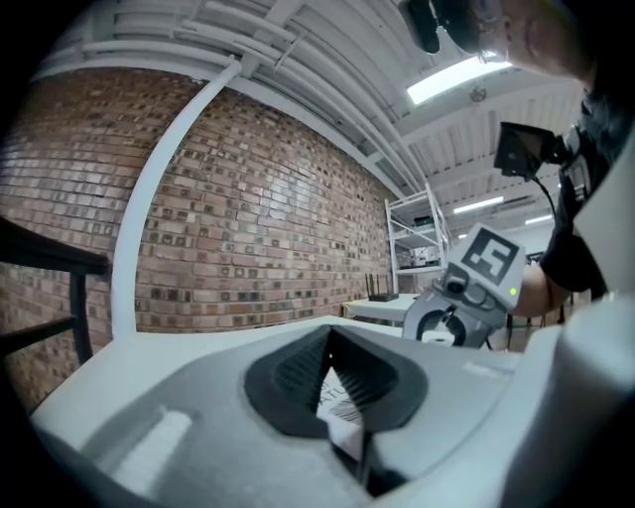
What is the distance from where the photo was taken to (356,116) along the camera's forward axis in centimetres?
122.9

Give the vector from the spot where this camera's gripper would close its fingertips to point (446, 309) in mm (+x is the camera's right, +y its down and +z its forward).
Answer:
(139, 13, 28)

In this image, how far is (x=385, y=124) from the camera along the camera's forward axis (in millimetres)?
1274

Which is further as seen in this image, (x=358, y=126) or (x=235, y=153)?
(x=358, y=126)

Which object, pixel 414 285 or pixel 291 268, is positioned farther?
pixel 414 285

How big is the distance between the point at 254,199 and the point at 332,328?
0.874 meters

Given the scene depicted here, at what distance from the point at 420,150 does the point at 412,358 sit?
121.38 inches

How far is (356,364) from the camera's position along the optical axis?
0.075 metres

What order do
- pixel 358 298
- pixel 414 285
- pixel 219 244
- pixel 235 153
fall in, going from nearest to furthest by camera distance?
pixel 219 244
pixel 235 153
pixel 358 298
pixel 414 285

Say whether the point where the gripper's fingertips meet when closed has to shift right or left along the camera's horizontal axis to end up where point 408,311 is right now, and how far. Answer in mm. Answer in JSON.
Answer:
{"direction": "right", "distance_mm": 101}

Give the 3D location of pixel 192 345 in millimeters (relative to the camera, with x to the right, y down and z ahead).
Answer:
(-324, 239, 274)

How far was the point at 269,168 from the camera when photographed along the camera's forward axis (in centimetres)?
88.6

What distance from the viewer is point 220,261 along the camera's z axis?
0.645 m

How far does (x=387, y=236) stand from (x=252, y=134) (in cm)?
177.5

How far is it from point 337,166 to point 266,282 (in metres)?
1.290

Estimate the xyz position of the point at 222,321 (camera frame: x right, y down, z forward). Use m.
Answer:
(-0.463, 0.332, 0.597)

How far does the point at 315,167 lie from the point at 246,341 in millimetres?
1275

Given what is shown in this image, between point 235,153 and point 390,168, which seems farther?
point 390,168

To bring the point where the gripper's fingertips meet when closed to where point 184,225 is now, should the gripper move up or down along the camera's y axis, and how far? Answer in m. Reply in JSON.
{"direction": "up", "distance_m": 0.176}

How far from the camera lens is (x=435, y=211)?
4.512 feet

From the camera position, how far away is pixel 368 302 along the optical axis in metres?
1.088

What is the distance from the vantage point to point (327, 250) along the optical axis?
1.108m

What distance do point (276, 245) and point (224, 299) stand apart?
39.8 centimetres

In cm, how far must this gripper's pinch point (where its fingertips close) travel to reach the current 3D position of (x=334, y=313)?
102.7

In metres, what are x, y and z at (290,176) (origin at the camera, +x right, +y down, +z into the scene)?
(-0.216, -0.541, 0.986)

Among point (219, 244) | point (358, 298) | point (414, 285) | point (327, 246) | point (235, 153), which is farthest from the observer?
point (414, 285)

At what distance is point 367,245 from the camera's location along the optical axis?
4.844ft
